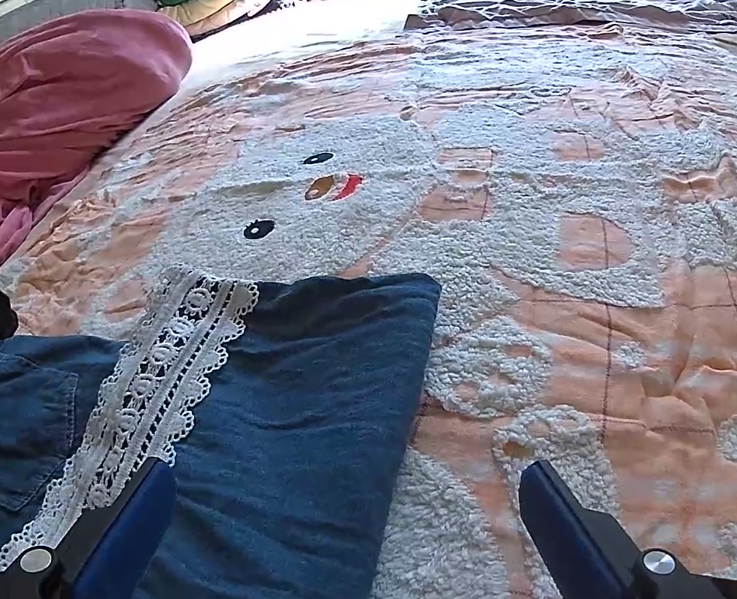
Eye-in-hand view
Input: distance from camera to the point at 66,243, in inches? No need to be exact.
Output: 18 inches
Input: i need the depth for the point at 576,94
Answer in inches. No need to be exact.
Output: 16 inches
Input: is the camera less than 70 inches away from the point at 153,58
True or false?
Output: true
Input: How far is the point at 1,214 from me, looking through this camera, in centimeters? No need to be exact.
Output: 61 centimeters
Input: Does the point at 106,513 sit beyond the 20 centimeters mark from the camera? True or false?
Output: false
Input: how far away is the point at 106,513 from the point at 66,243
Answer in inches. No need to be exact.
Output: 20 inches
